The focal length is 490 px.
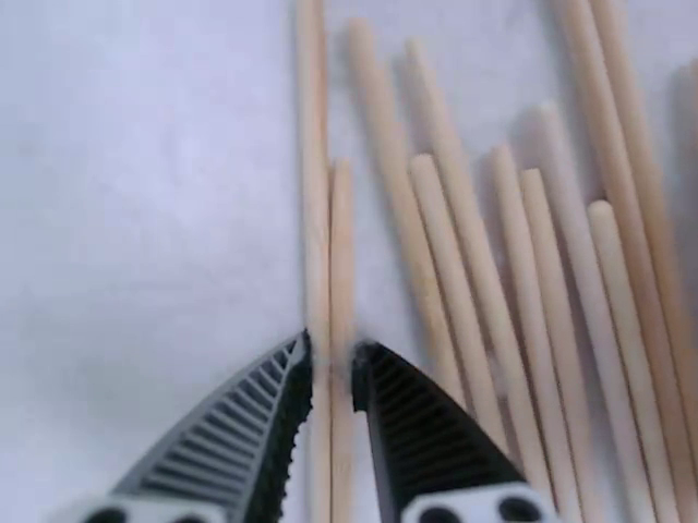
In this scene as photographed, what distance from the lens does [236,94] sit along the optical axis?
107 millimetres

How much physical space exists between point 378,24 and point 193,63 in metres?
0.040

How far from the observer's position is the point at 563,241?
0.367 feet

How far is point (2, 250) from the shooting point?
119mm

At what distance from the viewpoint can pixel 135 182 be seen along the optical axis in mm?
113

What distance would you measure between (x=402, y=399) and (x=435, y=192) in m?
0.046

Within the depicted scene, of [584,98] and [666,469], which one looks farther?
[666,469]

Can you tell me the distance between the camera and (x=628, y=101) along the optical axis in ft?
0.335

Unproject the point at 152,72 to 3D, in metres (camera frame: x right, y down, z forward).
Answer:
(-0.043, -0.041, 0.107)

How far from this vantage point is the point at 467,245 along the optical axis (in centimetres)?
11.2

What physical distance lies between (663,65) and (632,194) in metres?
0.027

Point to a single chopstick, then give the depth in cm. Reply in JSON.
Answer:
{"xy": [341, 252], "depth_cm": 11.4}

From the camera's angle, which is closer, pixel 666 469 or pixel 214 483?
pixel 214 483

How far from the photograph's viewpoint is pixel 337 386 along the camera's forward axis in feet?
0.394

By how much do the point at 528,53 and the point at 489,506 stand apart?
8.6 cm

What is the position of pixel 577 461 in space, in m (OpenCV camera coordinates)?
(0.058, 0.050, 0.126)

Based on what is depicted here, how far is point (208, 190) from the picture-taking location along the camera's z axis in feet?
0.370
